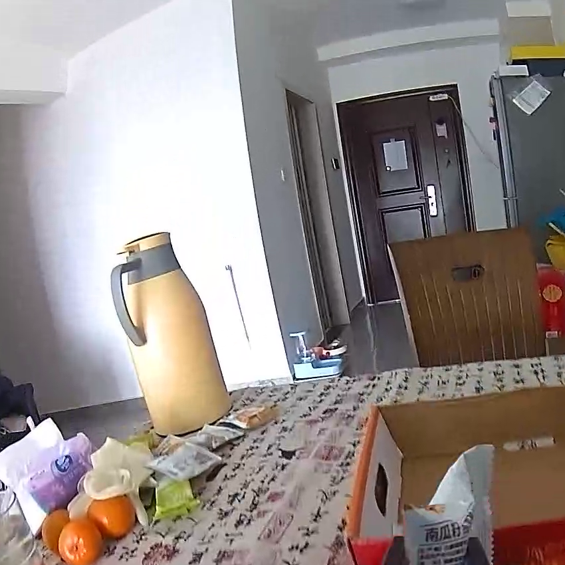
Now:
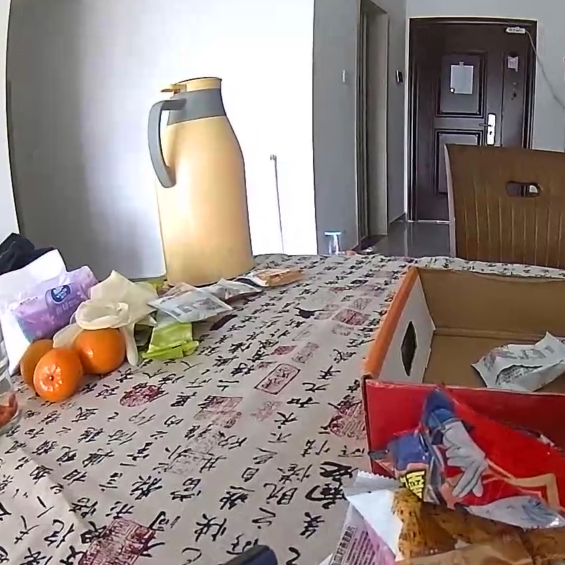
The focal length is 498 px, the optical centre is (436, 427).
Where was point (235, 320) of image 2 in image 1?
[226, 469]
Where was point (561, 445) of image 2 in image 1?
[517, 563]
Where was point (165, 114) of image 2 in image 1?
[125, 276]
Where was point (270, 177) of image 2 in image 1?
[228, 288]
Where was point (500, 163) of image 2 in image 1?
[442, 252]
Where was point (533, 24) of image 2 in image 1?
[454, 88]
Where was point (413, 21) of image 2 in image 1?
[340, 106]
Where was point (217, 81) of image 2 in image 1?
[166, 235]
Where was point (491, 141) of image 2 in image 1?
[434, 214]
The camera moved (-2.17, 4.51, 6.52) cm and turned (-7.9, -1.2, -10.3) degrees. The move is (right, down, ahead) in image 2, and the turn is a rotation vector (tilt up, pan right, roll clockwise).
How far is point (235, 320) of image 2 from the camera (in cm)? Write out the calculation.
Match in image 1: (226, 469)
Lens distortion: too large to triangulate
Depth ≈ 51.5 cm
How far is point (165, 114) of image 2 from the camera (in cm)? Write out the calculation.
Match in image 1: (125, 276)
Lens distortion: too large to triangulate
Depth ≈ 51.3 cm
